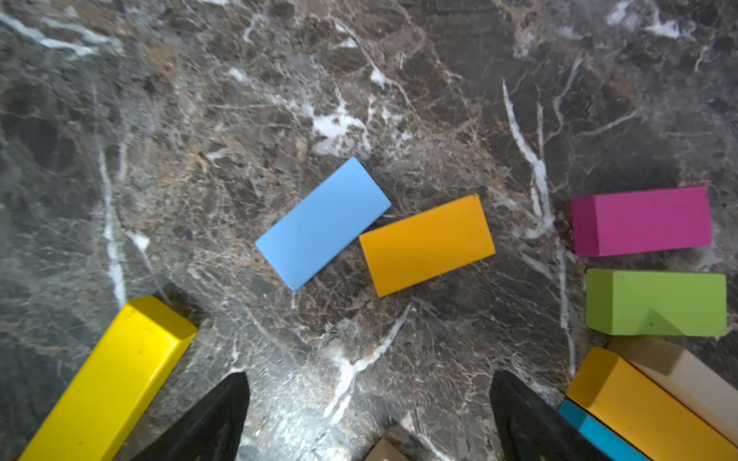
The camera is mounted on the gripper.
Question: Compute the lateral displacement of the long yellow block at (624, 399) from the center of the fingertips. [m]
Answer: right 0.126

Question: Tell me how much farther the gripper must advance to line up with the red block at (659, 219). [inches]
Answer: 2.2

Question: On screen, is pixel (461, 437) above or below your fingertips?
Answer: below

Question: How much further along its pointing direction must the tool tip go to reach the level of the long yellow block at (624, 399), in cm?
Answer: 1.8

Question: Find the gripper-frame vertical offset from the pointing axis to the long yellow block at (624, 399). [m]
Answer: down 0.035

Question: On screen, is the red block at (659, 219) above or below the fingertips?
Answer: above

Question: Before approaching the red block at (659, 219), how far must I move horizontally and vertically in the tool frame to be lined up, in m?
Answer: right 0.145; up 0.038

